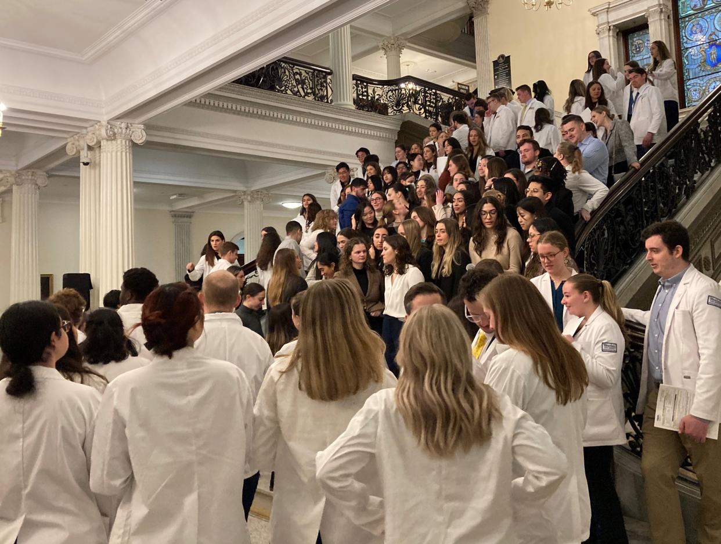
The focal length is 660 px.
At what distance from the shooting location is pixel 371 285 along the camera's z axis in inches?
243

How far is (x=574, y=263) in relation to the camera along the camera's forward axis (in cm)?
440

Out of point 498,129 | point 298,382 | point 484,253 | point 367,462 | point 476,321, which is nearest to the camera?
point 367,462

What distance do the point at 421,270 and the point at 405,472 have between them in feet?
13.5

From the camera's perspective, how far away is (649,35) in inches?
533

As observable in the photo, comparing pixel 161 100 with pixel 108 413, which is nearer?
pixel 108 413

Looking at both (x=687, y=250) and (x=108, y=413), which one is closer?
(x=108, y=413)

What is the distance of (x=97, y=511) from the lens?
2.37m

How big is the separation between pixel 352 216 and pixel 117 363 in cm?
540

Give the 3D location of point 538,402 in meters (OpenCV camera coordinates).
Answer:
(0.64, 0.47, 2.39)

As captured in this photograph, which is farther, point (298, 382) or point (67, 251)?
point (67, 251)

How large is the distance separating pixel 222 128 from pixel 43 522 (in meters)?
10.4

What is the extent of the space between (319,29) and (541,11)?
381 inches

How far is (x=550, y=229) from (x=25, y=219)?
38.3 ft

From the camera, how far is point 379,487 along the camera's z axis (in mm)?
2162

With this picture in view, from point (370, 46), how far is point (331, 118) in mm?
5961

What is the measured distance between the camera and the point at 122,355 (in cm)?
302

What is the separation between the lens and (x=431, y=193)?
7.74 meters

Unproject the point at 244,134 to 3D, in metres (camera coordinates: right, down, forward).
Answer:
(-2.15, -2.55, 12.32)

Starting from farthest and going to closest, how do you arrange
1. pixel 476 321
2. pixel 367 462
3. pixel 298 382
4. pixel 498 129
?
1. pixel 498 129
2. pixel 476 321
3. pixel 298 382
4. pixel 367 462

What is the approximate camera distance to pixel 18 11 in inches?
332

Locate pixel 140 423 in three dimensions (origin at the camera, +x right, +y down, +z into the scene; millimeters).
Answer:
(-736, 508, 2229)

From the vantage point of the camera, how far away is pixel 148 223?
66.3 feet
